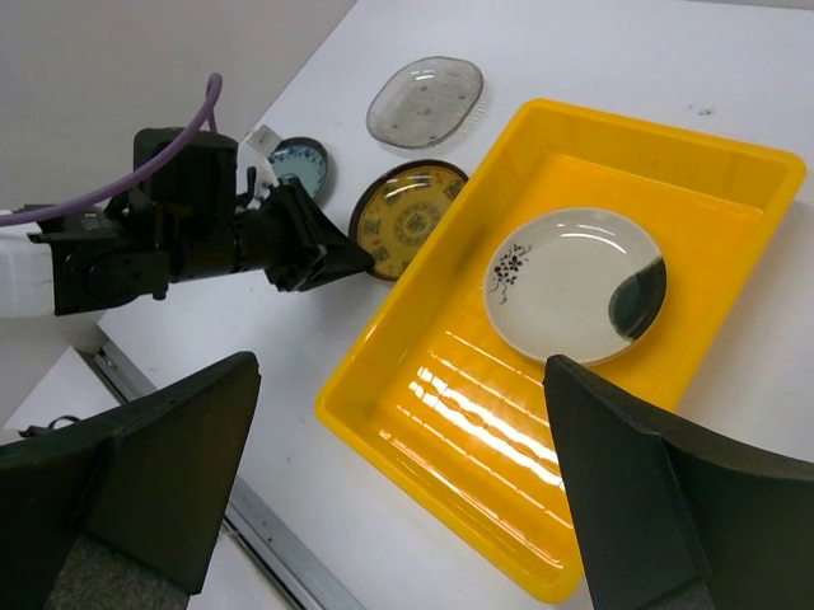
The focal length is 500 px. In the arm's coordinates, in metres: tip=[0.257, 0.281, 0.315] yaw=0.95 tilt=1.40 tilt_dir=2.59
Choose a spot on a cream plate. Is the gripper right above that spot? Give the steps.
Cream plate: at (575, 284)
Where the gripper would land: (557, 498)
Error right in the image ≈ 0.041 m
Error up in the image ≈ 0.177 m
Image right, in the arm's axes = (cos(yaw), sin(yaw)) = (cos(0.95), sin(0.95)) = (0.582, 0.813)
Image up, in the arm's axes = (-sin(yaw), cos(yaw)) = (-0.813, 0.582)
Move = error right × image right + error up × image up = 0.041 × (0.582, 0.813) + 0.177 × (-0.813, 0.582) = (-0.120, 0.136) m
Goal = tip + move = (0.257, 0.281) + (-0.120, 0.136) = (0.137, 0.417) m
Distance to move = √((-0.120)² + 0.136²) = 0.181 m
Lined up (within 0.02 m)? 0.181 ≥ 0.02, so no
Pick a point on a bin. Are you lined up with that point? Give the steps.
Bin: at (483, 407)
Where the gripper would land: (557, 498)
Error right in the image ≈ -0.053 m
Error up in the image ≈ 0.078 m
Image right, in the arm's axes = (cos(yaw), sin(yaw)) = (cos(0.95), sin(0.95)) = (0.582, 0.813)
Image up, in the arm's axes = (-sin(yaw), cos(yaw)) = (-0.813, 0.582)
Move = error right × image right + error up × image up = -0.053 × (0.582, 0.813) + 0.078 × (-0.813, 0.582) = (-0.094, 0.002) m
Goal = tip + move = (0.257, 0.281) + (-0.094, 0.002) = (0.163, 0.283) m
Distance to move = √((-0.094)² + 0.002²) = 0.094 m
Lined up (within 0.02 m)? 0.094 ≥ 0.02, so no
